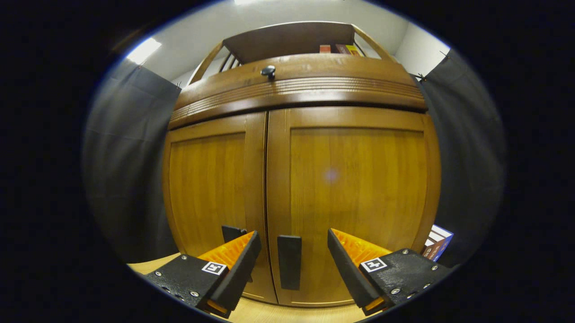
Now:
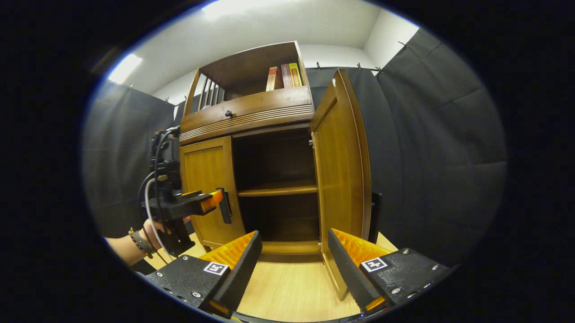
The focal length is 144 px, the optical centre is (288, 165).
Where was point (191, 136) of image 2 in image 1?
[189, 114]
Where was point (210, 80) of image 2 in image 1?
[233, 57]
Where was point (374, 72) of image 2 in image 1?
[418, 79]
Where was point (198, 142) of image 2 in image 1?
[198, 125]
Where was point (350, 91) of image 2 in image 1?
moved
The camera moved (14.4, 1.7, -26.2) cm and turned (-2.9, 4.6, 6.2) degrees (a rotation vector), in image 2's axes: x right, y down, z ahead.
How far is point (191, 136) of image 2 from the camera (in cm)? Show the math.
In image 1: (189, 114)
Lens distortion: too large to triangulate
Estimated depth ≈ 49.5 cm
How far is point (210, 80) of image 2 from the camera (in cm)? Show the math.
In image 1: (233, 57)
Lens distortion: too large to triangulate
Estimated depth ≈ 71.3 cm
